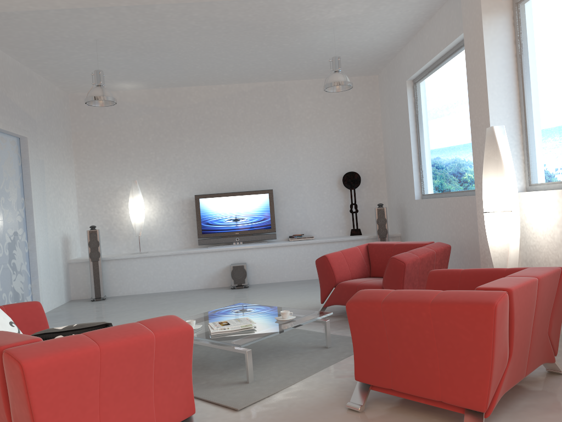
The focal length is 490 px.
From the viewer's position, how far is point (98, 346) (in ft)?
7.15

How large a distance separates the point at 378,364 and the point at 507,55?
3.29m

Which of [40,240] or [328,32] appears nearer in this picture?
[328,32]

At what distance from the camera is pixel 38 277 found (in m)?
6.74

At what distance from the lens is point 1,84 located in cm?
616

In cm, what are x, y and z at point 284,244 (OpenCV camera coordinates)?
(6, 56, 809)

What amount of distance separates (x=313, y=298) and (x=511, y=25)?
12.8 feet

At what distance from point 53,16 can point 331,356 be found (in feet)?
15.1

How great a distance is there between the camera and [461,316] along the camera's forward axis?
7.90 ft

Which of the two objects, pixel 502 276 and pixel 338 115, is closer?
pixel 502 276

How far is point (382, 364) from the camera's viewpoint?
283 cm

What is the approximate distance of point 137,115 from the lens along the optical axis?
8.58 m

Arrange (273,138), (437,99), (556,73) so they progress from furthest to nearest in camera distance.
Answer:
1. (273,138)
2. (437,99)
3. (556,73)

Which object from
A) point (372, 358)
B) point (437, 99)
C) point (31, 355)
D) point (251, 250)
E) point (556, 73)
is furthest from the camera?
point (251, 250)

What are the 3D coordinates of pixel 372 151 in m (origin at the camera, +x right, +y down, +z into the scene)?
(1.67, -1.08, 8.84)

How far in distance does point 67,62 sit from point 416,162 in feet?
17.3

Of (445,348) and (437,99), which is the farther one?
(437,99)

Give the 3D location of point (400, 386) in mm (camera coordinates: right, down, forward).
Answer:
(675, 983, 2738)

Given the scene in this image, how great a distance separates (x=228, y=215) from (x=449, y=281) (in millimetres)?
5431

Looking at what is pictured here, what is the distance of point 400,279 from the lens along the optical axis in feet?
15.1

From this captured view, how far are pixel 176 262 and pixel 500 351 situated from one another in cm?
628

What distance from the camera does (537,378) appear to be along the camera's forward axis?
3.15 metres

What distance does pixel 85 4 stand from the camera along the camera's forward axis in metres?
4.64
